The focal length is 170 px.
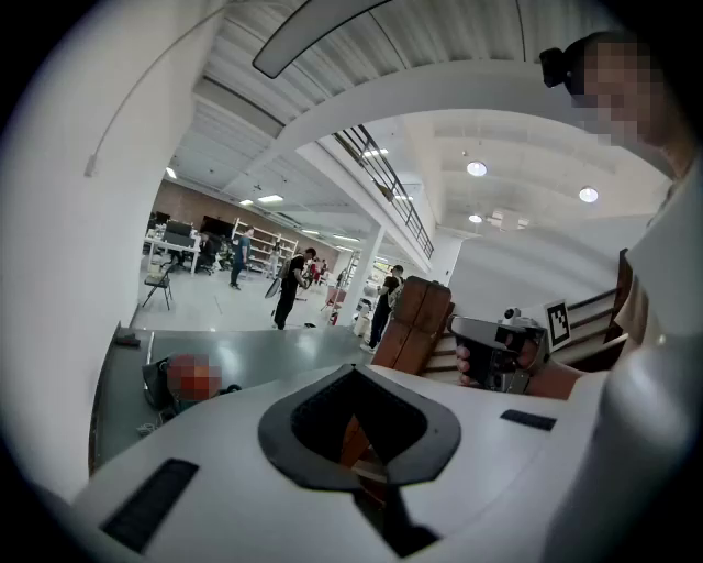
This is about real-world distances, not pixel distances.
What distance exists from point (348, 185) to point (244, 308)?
3.227 metres

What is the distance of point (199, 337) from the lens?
4.661 feet

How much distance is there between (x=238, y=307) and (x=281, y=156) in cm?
306.1

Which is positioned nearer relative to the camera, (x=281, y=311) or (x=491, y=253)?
(x=491, y=253)

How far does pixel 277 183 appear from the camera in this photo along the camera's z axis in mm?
3360

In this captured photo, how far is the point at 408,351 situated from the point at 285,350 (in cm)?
187.4

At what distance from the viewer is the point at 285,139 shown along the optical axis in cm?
145.5

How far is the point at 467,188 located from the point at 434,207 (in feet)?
4.914

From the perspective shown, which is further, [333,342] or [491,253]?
[333,342]

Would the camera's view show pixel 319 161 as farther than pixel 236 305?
No

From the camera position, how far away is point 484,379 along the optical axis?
0.650 feet

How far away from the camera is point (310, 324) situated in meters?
3.089

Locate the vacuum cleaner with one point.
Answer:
(181, 379)

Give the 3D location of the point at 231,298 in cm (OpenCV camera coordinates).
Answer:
(-282.9, 37.5, 343.1)

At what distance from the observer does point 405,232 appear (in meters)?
4.290

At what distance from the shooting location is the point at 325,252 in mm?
6416

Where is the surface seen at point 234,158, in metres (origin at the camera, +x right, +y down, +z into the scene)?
(-2.316, -2.464, 2.448)

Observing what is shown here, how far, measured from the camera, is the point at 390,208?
333.5cm
